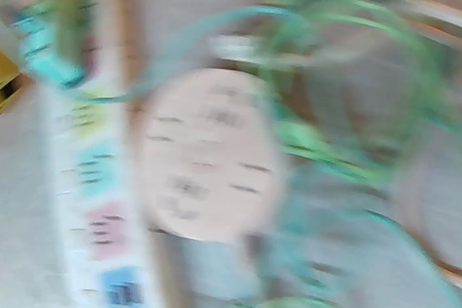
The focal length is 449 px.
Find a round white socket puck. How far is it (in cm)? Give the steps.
Location: (209, 162)
Endpoints: (213, 68), (213, 242)
Apparent span = 242 - 68 = 174 px
Real span ≈ 10.0 cm
Distance from the camera = focal length * real span / apparent span = 449 * 10.0 / 174 = 25.8 cm
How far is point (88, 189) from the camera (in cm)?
27.7
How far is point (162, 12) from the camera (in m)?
0.329
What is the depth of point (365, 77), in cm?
25.8
